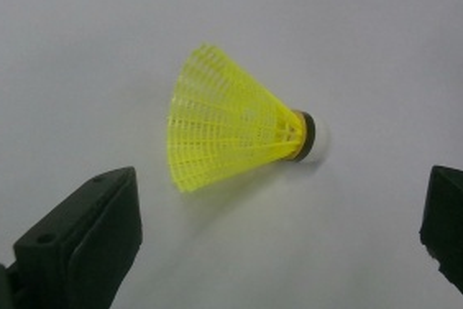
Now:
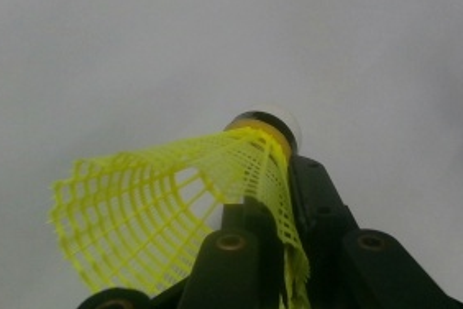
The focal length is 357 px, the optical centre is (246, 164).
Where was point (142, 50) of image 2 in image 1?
[137, 56]
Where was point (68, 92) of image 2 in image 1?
[51, 103]
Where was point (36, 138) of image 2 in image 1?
[11, 154]
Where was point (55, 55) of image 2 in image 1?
[38, 63]
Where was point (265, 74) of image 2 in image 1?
[276, 81]
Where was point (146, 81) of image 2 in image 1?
[141, 89]
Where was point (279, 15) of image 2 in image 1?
[290, 19]
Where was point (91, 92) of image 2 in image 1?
[77, 102]
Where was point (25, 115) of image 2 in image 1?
[0, 129]
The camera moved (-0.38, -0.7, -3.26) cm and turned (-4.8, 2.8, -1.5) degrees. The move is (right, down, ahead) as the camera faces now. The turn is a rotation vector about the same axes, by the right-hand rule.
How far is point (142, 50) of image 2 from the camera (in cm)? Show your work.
Same point in image 1: (137, 56)
Lens distortion: small
Corrected for the turn = (137, 56) rotated by (4.8, -2.8, 1.5) degrees = (117, 17)
Disparity in y = 17 - 50 = -33 px
Pixels from centre = 17 - 164 = -147 px
Depth = (focal length × move down - pixels from centre × move ahead) / disparity = (357 × (-0.7) - (-147) × (-3.26)) / (-33) = (-249.9 - 479.22) / (-33) = -729.12 / (-33) = 22.1 cm
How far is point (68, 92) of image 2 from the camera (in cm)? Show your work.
Same point in image 1: (51, 103)
Lens distortion: small
Corrected for the turn = (51, 103) rotated by (4.8, -2.8, 1.5) degrees = (26, 64)
Disparity in x = 26 - 68 = -42 px
Pixels from centre = 26 - 246 = -220 px
Depth = (focal length × move right - pixels from centre × move ahead) / disparity = (357 × (-0.38) - (-220) × (-3.26)) / (-42) = (-135.66 - 717.2) / (-42) = -852.86 / (-42) = 20.3 cm
